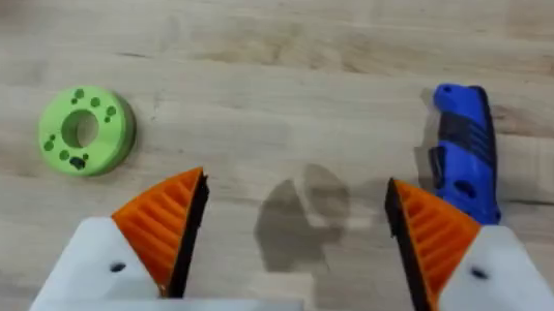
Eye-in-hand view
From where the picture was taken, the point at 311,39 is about 37.2 centimetres away.
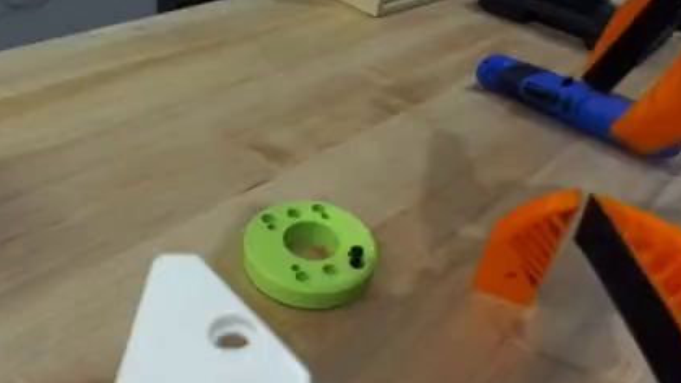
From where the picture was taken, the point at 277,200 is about 45.0 centimetres away.
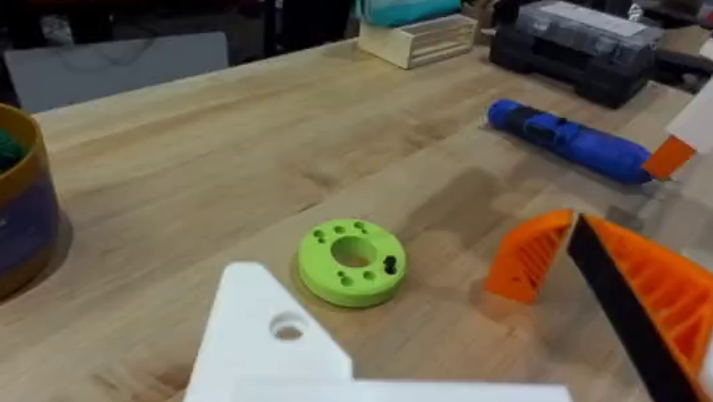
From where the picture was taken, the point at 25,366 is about 29.7 centimetres away.
